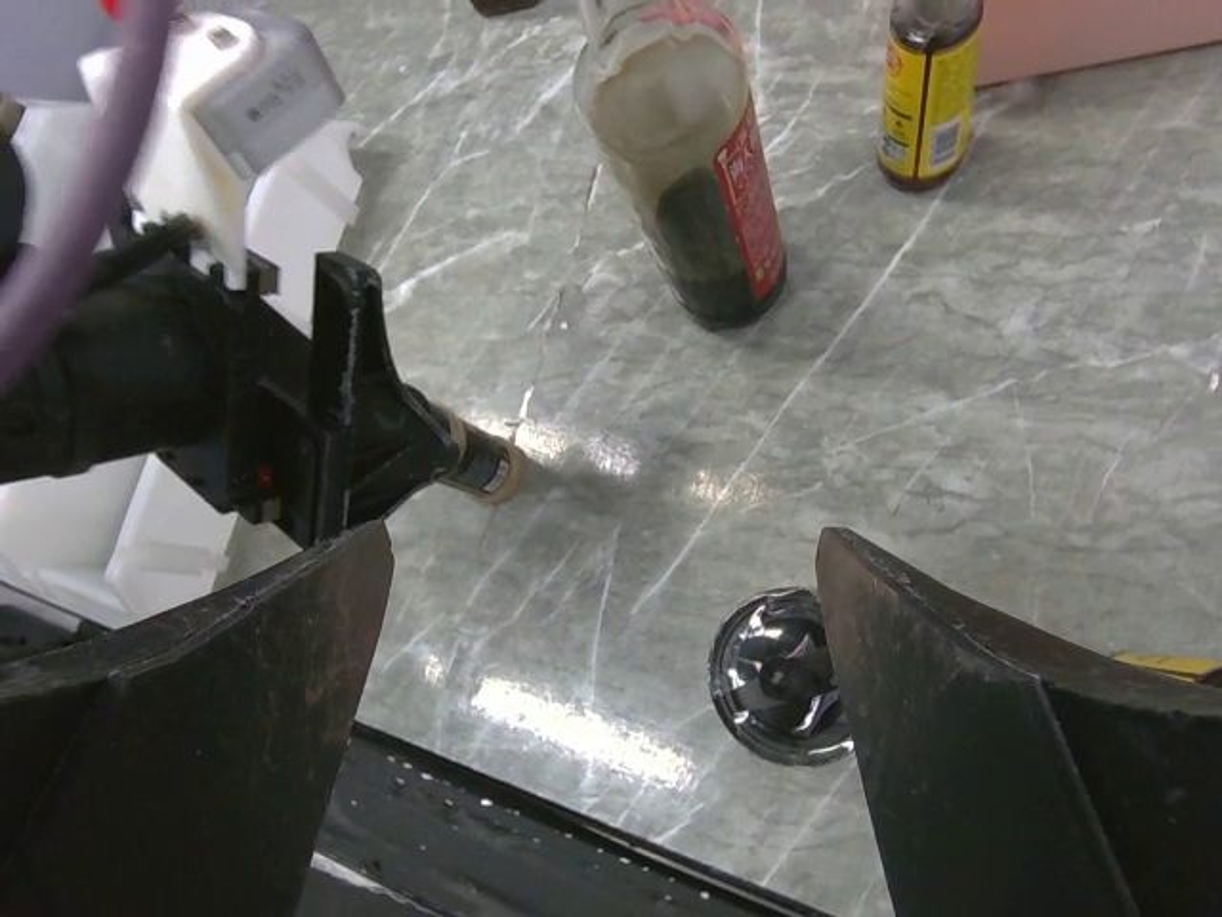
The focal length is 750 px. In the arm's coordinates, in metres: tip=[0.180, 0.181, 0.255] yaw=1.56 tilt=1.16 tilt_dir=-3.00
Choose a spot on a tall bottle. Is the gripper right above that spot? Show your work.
Tall bottle: pixel (663, 81)
Where the gripper would land: (737, 599)
Gap right in the image ≈ -0.004 m
Gap up in the image ≈ 0.166 m
Image right, in the arm's axes = (cos(yaw), sin(yaw)) = (cos(1.56), sin(1.56)) = (0.011, 1.000)
Image up, in the arm's axes = (-sin(yaw), cos(yaw)) = (-1.000, 0.011)
Move = gap right · image right + gap up · image up = -0.004 · (0.011, 1.000) + 0.166 · (-1.000, 0.011) = (-0.166, -0.002) m
Goal = tip + move = (0.180, 0.181) + (-0.166, -0.002) = (0.014, 0.179) m
Distance to move = √((-0.166)² + (-0.002)²) = 0.166 m
Lined up (within 0.02 m)? 0.166 ≥ 0.02, so no
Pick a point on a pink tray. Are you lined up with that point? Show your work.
Pink tray: pixel (1033, 37)
Where the gripper would land: (737, 599)
Gap right in the image ≈ 0.143 m
Gap up in the image ≈ 0.276 m
Image right, in the arm's axes = (cos(yaw), sin(yaw)) = (cos(1.56), sin(1.56)) = (0.011, 1.000)
Image up, in the arm's axes = (-sin(yaw), cos(yaw)) = (-1.000, 0.011)
Move = gap right · image right + gap up · image up = 0.143 · (0.011, 1.000) + 0.276 · (-1.000, 0.011) = (-0.274, 0.146) m
Goal = tip + move = (0.180, 0.181) + (-0.274, 0.146) = (-0.094, 0.327) m
Distance to move = √((-0.274)² + 0.146²) = 0.310 m
Lined up (within 0.02 m)? 0.310 ≥ 0.02, so no
